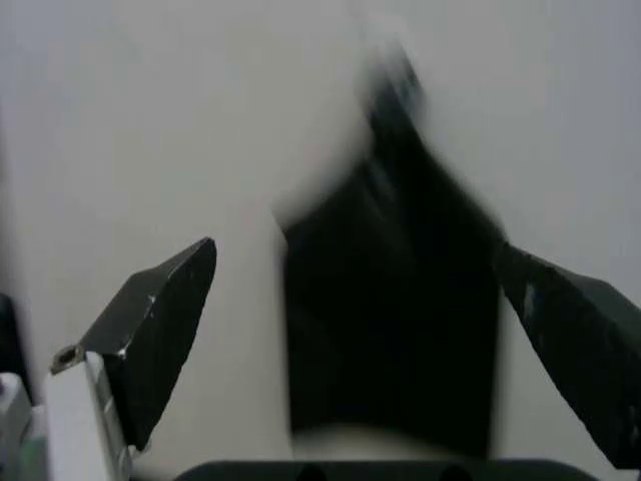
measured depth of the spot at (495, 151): 0.41 metres
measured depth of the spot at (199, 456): 0.63 metres
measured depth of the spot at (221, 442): 0.62 metres
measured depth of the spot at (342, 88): 0.44 metres
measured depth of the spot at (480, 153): 0.41 metres
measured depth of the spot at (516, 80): 0.39 metres
